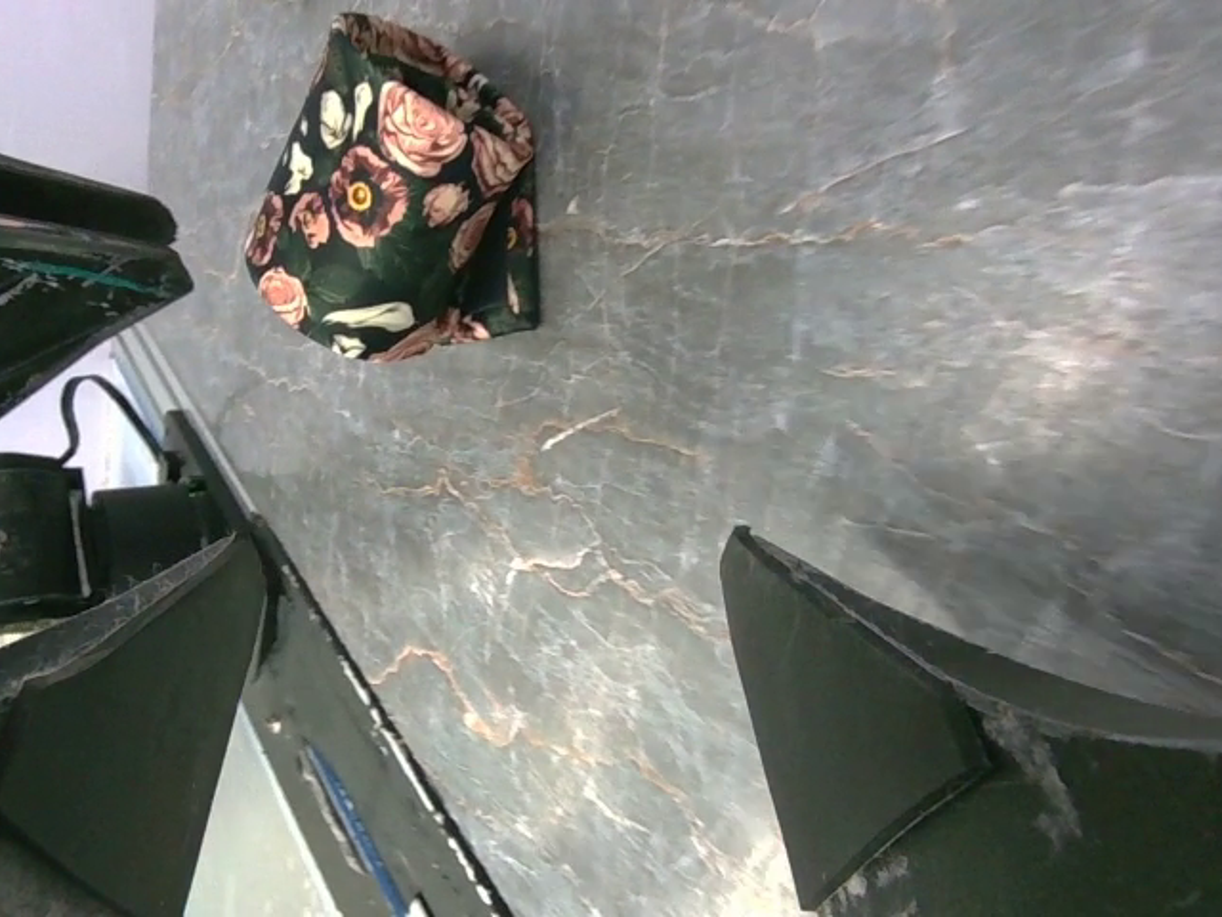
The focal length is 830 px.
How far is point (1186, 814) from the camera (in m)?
0.050
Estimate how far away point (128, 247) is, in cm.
20.7
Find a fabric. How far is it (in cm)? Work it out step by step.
Pixel: (392, 230)
Edge pixels: (360, 358), (477, 73)
Apparent size = √((477 − 360)² + (358 − 73)²) = 308 px
Real size ≈ 8.0 cm
Distance = focal length × real size / apparent size = 830 × 8.0 / 308 = 21.6 cm
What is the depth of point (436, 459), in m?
0.287
